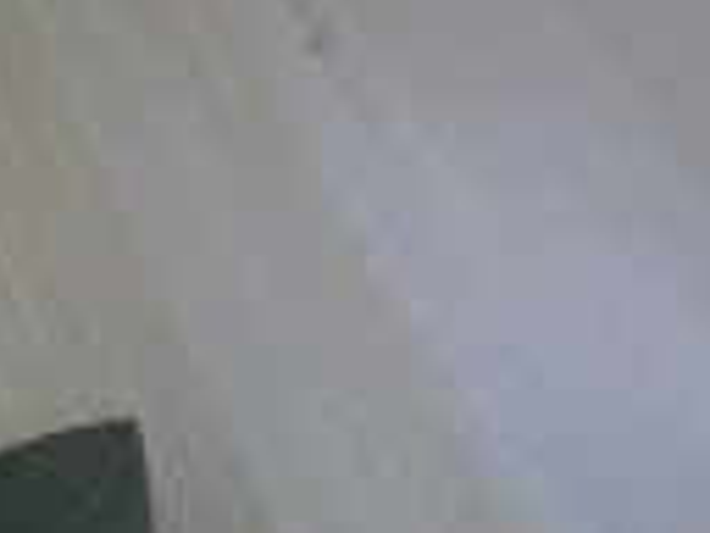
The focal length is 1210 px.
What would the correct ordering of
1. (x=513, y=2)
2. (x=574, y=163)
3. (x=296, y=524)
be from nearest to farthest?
(x=296, y=524)
(x=574, y=163)
(x=513, y=2)

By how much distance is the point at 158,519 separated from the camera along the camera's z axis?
177 millimetres

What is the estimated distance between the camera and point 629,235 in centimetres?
18.3

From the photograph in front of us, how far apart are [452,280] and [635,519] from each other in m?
0.048

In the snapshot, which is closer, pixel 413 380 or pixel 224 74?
pixel 413 380

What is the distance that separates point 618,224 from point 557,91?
2.8cm

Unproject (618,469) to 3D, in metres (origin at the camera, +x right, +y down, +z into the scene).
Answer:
(0.037, 0.028, 0.163)

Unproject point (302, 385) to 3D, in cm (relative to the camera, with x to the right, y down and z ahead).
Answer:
(-0.7, 1.8, 18.3)

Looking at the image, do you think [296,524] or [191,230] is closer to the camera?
[296,524]

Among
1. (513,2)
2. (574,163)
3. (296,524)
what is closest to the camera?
(296,524)

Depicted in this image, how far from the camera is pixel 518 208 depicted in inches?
7.50

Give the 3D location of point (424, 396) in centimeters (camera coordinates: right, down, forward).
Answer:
(1.0, 1.9, 17.7)

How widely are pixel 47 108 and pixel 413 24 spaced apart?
0.064 metres

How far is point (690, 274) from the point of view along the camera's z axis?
6.95 inches

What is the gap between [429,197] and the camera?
195 millimetres

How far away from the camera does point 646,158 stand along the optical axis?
19.0 cm

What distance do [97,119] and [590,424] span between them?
0.103 meters

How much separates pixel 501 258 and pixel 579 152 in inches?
0.89

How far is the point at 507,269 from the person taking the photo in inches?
7.28

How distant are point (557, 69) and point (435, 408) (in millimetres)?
64

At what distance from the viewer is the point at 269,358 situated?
18.7cm

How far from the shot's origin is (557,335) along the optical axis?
177 mm

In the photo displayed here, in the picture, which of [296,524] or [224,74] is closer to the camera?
[296,524]
